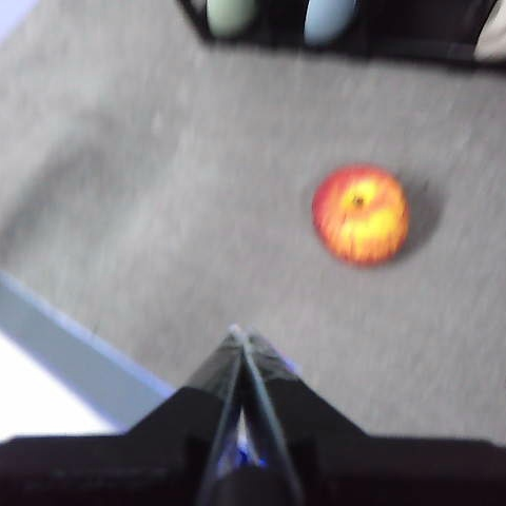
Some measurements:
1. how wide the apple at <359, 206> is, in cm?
approx. 6.7 cm
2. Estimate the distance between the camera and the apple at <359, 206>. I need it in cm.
approx. 34.0 cm
